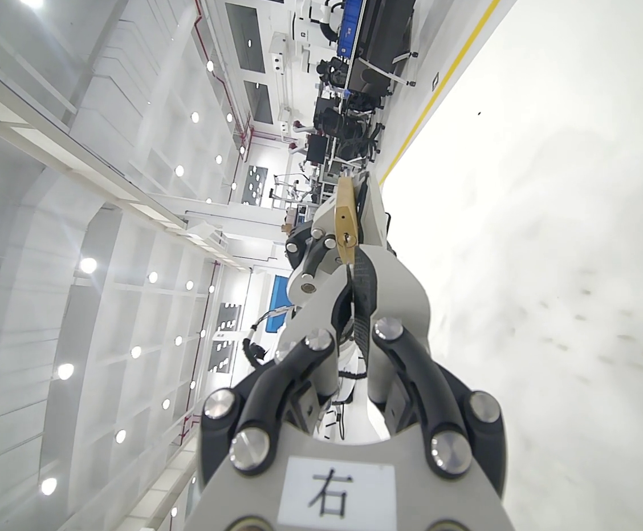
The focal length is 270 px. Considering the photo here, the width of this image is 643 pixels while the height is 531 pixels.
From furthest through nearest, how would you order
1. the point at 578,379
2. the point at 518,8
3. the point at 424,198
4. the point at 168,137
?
the point at 168,137, the point at 424,198, the point at 518,8, the point at 578,379

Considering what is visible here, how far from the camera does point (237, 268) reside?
258.81 inches

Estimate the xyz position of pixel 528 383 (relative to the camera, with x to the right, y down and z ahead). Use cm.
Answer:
(16.5, 9.4, 20.3)

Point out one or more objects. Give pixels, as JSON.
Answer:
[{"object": "lock", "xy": [346, 222]}, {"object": "key", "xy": [350, 260]}]

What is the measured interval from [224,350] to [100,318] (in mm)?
3064

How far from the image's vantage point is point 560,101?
0.193 metres

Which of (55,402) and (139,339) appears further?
(139,339)

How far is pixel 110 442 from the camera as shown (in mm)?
3873

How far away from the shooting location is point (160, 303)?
479.9cm

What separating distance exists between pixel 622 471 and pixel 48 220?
391.1cm

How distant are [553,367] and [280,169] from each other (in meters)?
6.758

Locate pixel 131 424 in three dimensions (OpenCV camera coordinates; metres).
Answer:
(-2.953, 2.456, 4.301)

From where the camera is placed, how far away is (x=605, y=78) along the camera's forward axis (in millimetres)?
156

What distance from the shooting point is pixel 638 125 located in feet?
0.442

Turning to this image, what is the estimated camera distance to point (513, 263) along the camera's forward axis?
0.231m

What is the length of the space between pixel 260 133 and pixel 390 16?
15.773 ft

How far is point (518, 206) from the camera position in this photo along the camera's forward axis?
0.232m

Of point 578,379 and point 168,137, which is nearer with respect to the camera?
point 578,379
